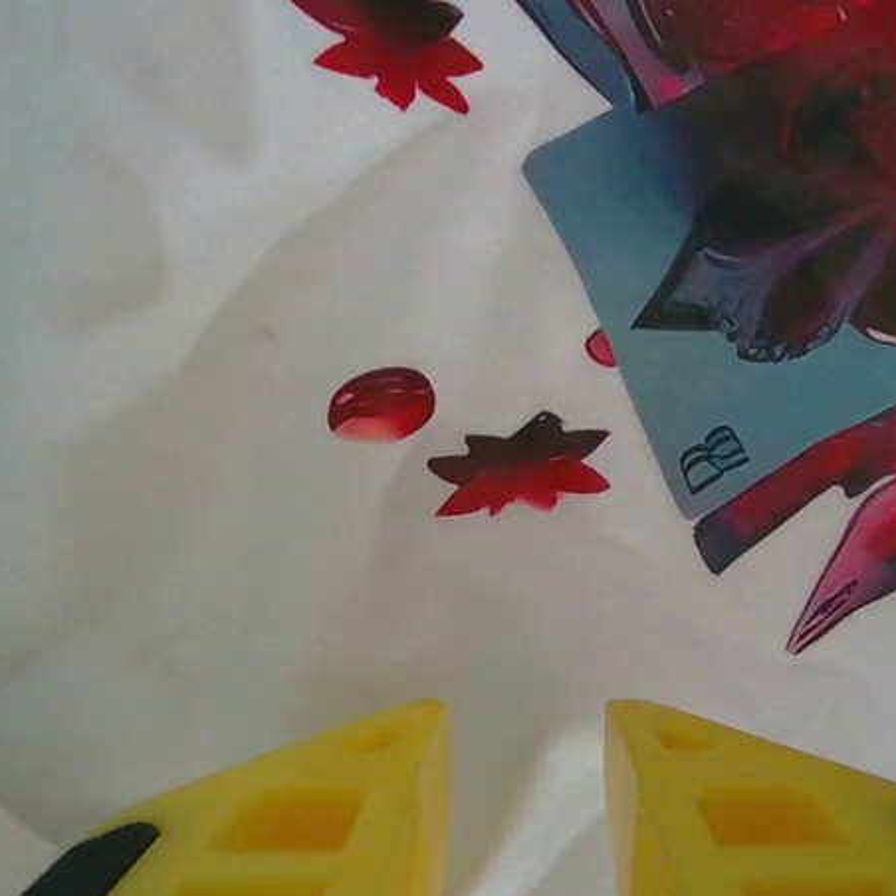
Lining up the fingers on the white cloth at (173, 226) means moving them 4.8 cm to the left and 5.3 cm up.
In the end effector's own frame, reaching the graphic at (536, 464) takes a move of 0.2 cm to the right, 1.8 cm up and 3.7 cm forward.
Looking down the gripper's axis, the fingertips are behind the white cloth by 4.0 cm.
